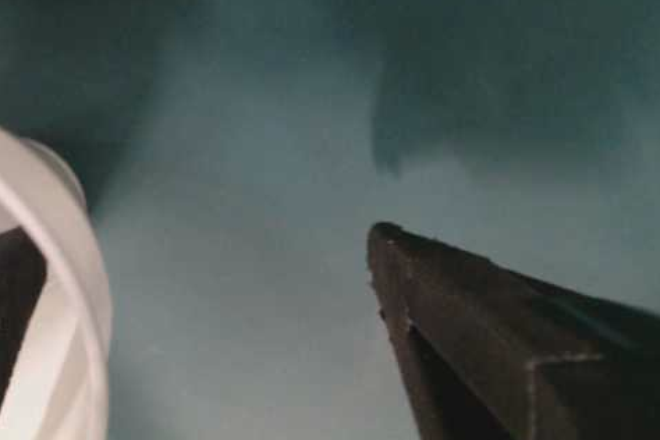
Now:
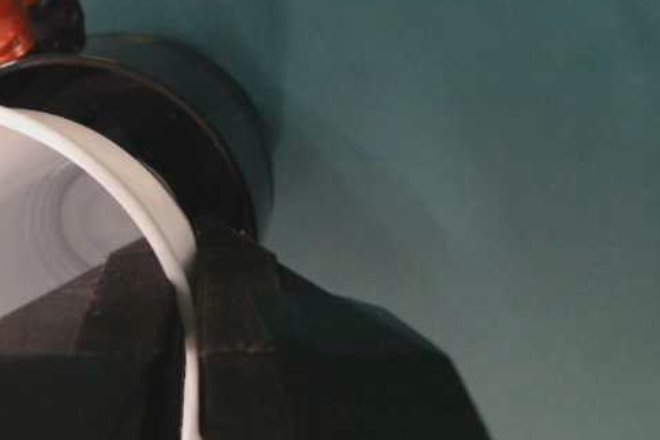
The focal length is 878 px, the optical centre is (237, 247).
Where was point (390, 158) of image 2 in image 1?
out of view
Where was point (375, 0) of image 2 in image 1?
out of view
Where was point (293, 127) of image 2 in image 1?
out of view
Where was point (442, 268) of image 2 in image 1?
out of view
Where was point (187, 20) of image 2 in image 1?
out of view
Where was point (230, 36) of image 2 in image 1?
out of view
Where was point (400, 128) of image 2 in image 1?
out of view
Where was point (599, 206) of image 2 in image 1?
out of view
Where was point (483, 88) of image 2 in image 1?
out of view
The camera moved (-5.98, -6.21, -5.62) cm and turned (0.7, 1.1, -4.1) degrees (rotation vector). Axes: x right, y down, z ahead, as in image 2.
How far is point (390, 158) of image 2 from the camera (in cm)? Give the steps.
Match in image 1: out of view, so can't triangulate
Depth ≈ 22.0 cm
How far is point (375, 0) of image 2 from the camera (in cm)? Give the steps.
Match in image 1: out of view, so can't triangulate
Depth ≈ 20.8 cm
